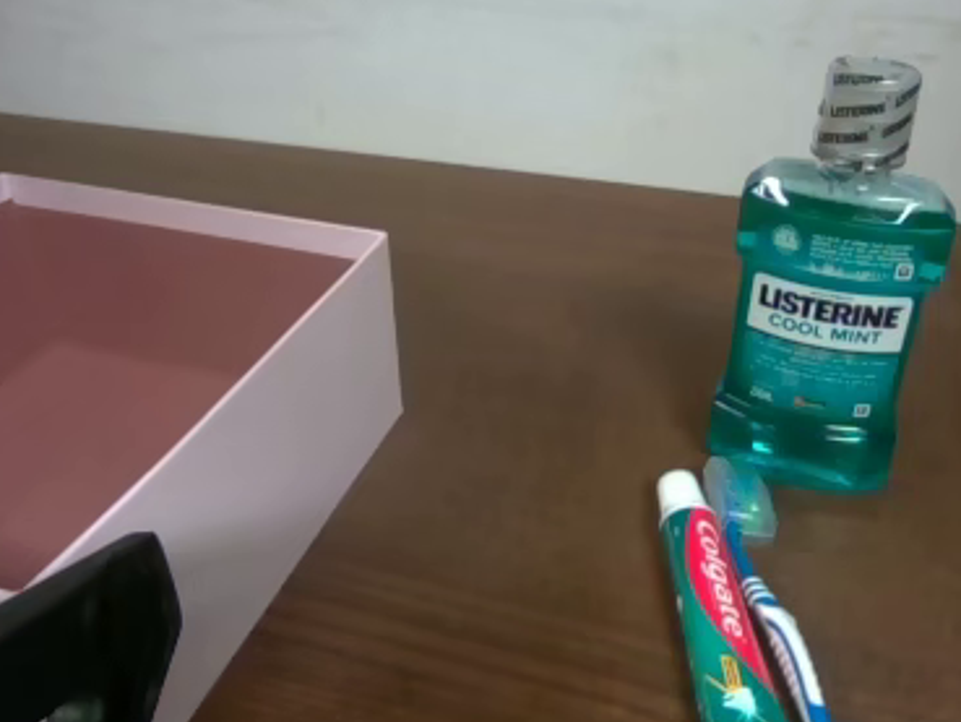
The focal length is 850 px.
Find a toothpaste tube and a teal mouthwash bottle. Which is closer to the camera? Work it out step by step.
Toothpaste tube: pixel (722, 647), depth ≈ 26.6 cm
Teal mouthwash bottle: pixel (850, 222), depth ≈ 29.6 cm
Compare the depths: 26.6 < 29.6
Closer: toothpaste tube
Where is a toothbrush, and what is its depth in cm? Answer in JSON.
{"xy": [774, 619], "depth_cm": 28.0}
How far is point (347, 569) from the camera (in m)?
0.31
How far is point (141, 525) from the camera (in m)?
0.21
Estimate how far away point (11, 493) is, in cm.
33.7
